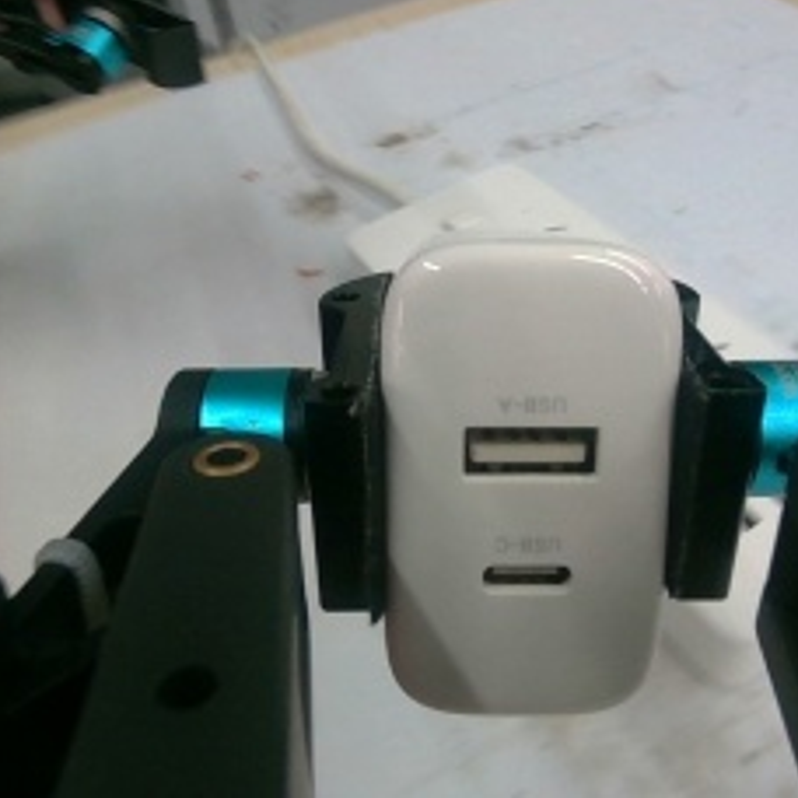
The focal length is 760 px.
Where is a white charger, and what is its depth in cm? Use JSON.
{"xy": [530, 337], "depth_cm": 8.8}
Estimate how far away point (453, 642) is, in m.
0.097
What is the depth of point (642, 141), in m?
0.385
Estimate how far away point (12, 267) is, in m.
0.370
